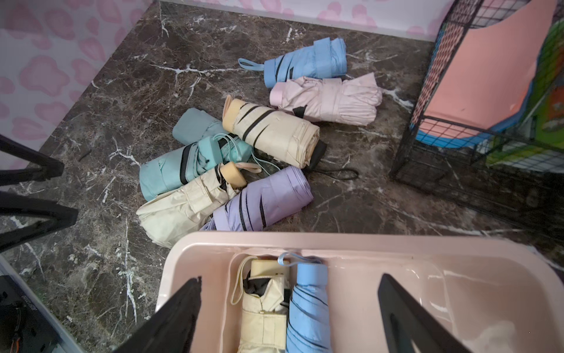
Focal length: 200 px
[request] Find the depth of the umbrella near x=327, y=99.
[reply] Approximately 31.6cm.
[request] How long does the umbrella near x=327, y=99 measure from end to end?
[reply] Best guess, 17.5cm.
